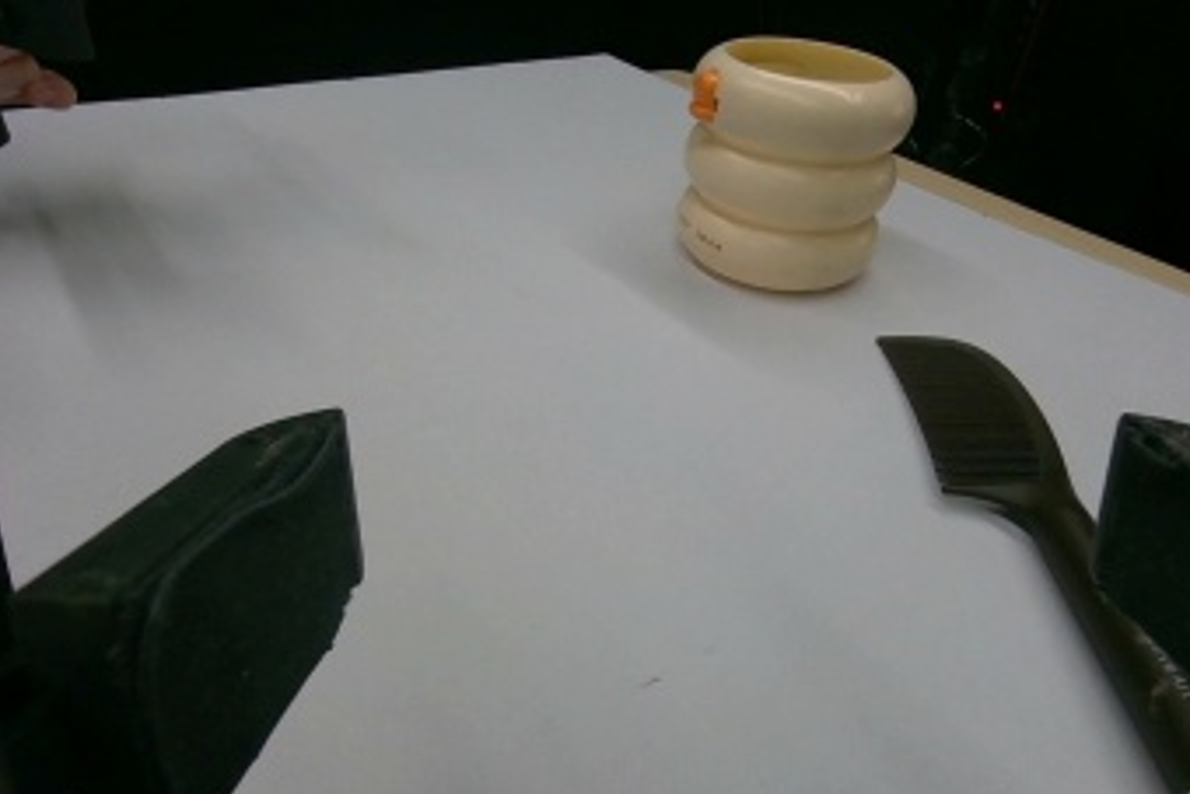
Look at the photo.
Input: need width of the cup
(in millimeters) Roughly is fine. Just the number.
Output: 94
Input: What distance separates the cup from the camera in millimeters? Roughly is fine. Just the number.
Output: 314
